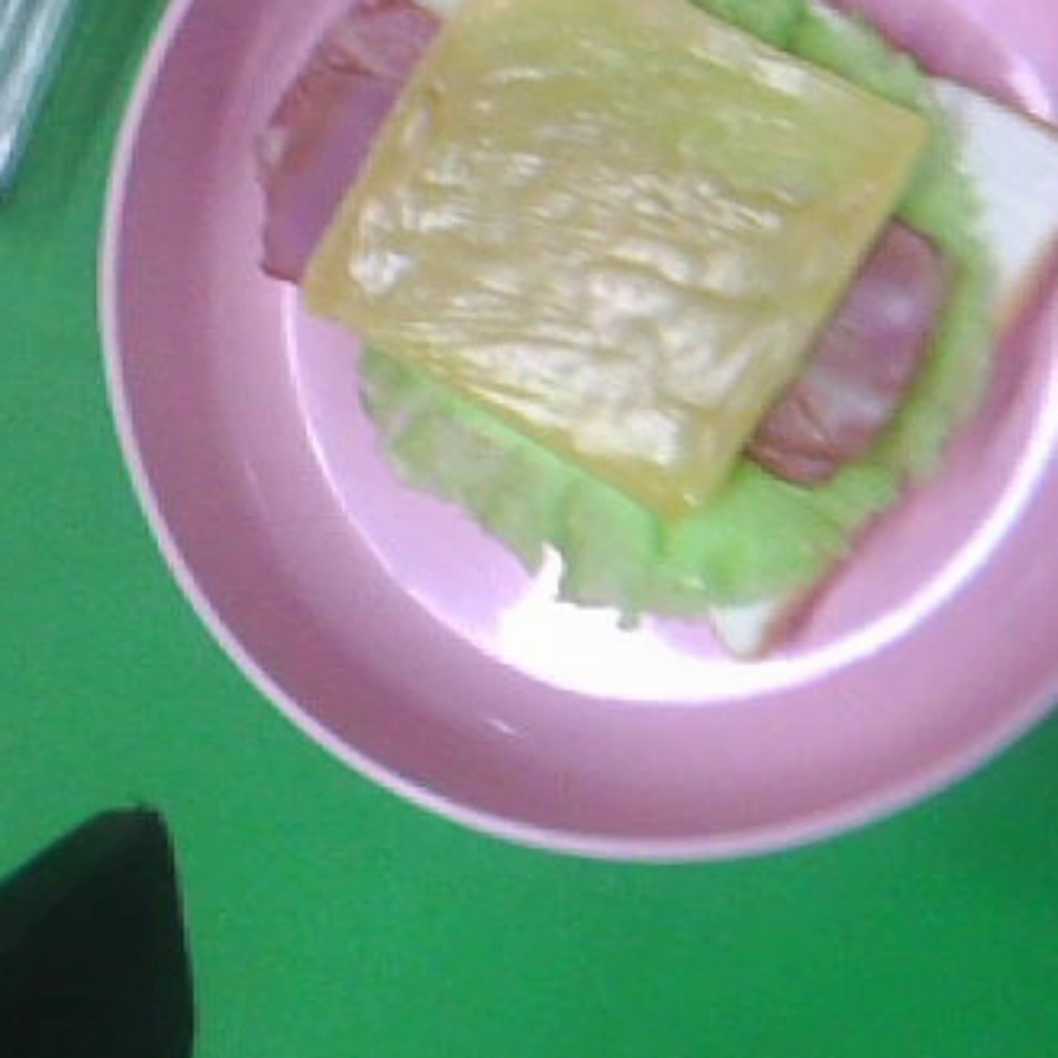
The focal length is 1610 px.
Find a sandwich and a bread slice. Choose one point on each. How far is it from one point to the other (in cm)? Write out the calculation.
Sandwich: at (678, 262), depth: about 28.2 cm
Bread slice: at (1043, 185), depth: about 27.2 cm
Gap in the image plane: about 6.3 cm
Depth gap = 28.2 - 27.2 = 1.0 cm
Straight-line distance = sqrt(gap in the image plane^2 + depth gap^2) = sqrt(6.3^2 + 1.0^2) = 6.4 cm
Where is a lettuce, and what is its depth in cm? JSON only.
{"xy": [762, 537], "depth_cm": 28.3}
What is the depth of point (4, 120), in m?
0.345
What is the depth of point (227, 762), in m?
0.342
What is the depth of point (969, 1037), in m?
0.310
